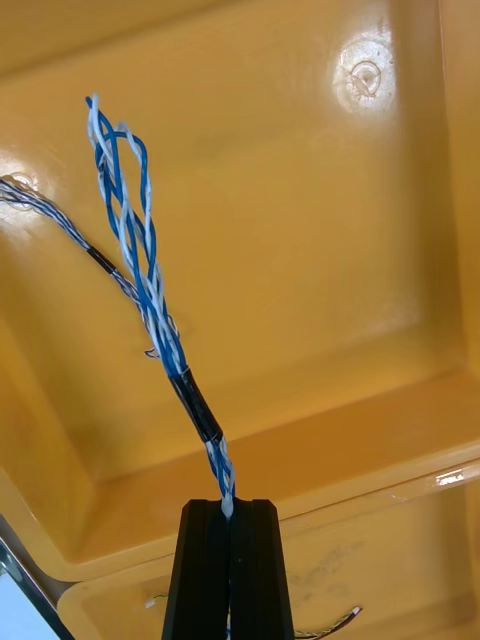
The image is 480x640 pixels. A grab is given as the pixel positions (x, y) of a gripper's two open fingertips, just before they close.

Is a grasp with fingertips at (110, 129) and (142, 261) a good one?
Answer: No

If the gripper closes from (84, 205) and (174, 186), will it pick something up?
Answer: Yes

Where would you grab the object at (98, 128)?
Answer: [[86, 210], [171, 202]]

